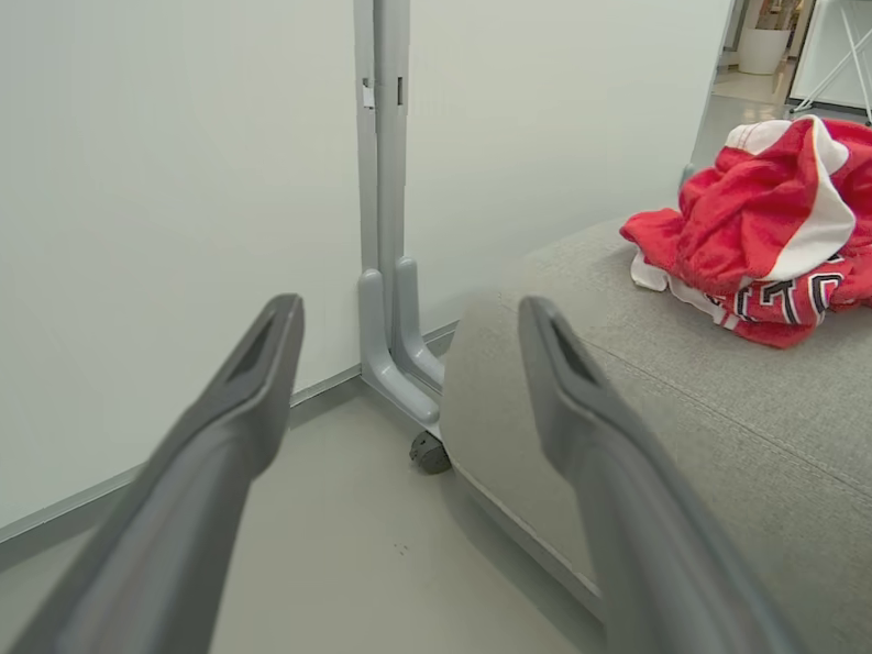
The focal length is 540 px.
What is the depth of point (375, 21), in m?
0.635
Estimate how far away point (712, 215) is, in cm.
41.3
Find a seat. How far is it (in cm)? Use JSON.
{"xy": [846, 454], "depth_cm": 33.0}
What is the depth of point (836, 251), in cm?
37.3
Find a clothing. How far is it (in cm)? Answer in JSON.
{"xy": [775, 228], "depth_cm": 39.2}
